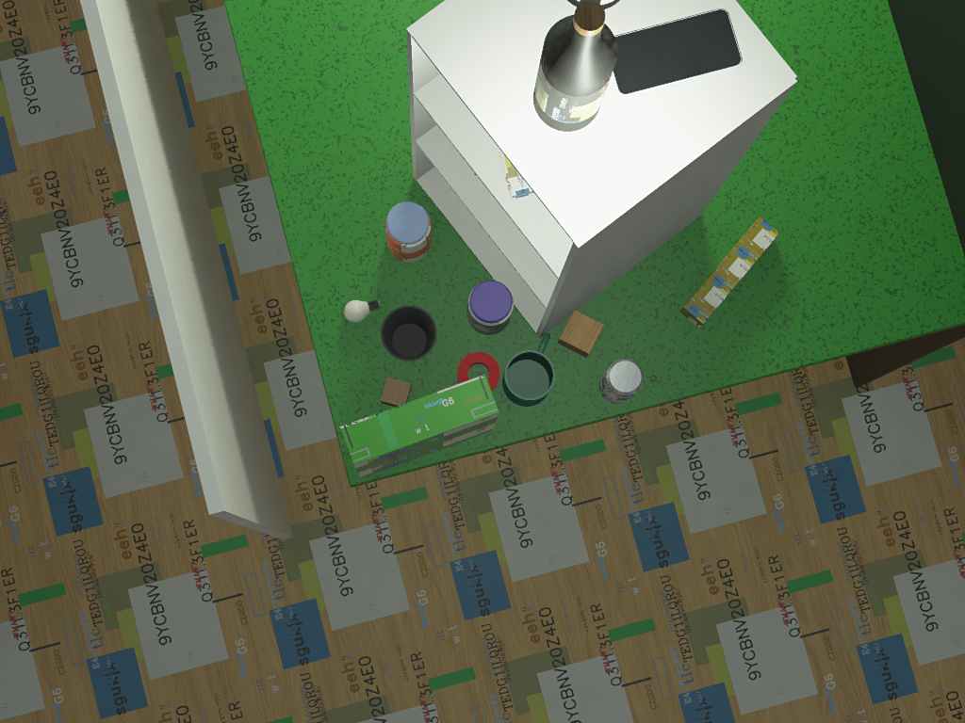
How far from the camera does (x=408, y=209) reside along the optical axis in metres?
2.665

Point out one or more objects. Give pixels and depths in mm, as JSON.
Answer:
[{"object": "mug", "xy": [529, 376], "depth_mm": 2786}, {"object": "block", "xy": [395, 393], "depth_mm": 2746}]

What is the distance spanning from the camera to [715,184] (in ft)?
8.331

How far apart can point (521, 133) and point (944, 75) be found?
0.912 meters

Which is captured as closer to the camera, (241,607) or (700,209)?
(700,209)

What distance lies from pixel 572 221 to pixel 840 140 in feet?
3.037

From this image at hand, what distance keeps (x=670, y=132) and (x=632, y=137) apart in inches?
1.67

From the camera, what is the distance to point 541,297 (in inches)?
100.25

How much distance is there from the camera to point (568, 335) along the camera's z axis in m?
2.750

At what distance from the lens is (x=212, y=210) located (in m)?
3.697

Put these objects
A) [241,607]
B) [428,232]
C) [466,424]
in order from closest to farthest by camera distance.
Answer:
[466,424]
[428,232]
[241,607]

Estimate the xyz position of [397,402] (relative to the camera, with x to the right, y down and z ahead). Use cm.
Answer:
(-12.5, 6.0, 274.4)

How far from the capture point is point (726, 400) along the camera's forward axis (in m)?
3.679

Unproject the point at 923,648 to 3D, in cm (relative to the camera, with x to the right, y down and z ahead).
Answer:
(85.5, 55.7, 363.0)

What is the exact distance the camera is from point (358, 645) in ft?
11.817

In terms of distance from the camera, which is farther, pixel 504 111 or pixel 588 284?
pixel 588 284

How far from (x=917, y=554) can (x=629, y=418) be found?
2.041 feet

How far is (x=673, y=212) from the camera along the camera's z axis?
8.087 feet
